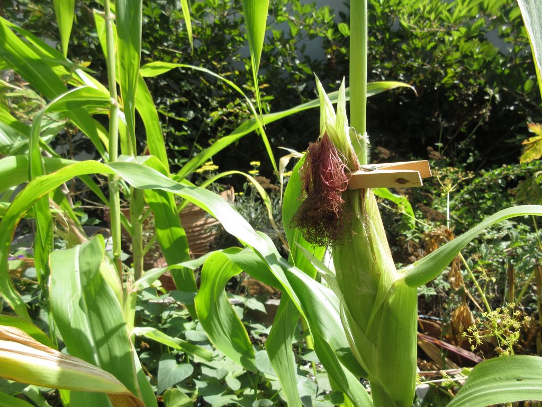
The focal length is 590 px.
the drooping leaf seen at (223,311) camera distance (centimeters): 58
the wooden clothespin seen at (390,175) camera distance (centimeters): 40
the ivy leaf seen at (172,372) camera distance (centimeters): 57
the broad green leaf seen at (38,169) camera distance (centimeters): 51
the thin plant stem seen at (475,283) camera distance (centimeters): 67
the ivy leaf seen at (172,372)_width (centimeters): 3
